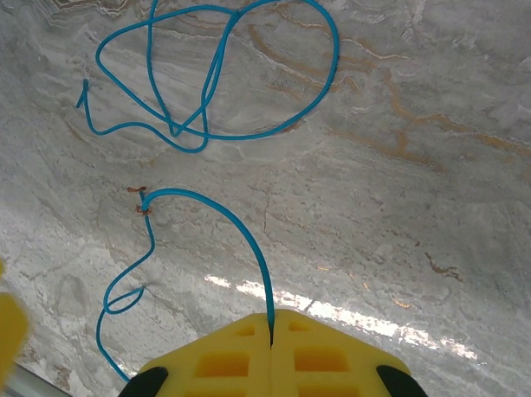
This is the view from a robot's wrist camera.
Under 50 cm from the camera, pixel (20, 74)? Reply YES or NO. YES.
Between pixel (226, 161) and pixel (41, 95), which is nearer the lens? Pixel (226, 161).
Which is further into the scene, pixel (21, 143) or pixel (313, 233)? Pixel (21, 143).
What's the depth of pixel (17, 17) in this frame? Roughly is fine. 23 cm.
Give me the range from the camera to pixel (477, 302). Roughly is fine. 13 cm.
